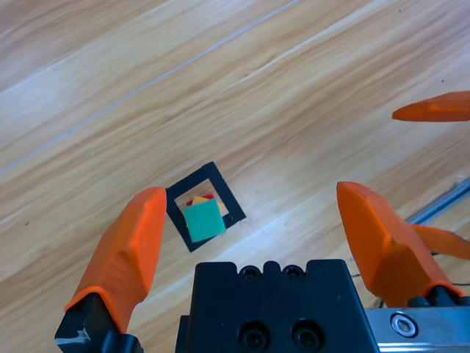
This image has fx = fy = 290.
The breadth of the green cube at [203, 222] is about 4.0 cm.
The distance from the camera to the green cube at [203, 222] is 32.8 cm.
